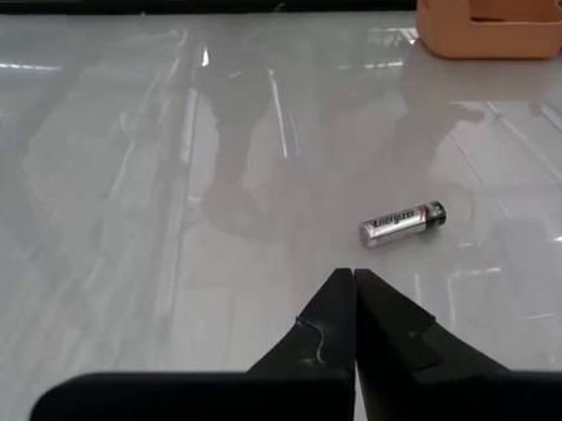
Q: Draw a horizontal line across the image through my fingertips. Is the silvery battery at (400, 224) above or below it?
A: above
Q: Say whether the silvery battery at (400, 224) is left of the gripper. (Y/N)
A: N
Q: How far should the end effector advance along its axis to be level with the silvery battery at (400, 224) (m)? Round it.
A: 0.11 m
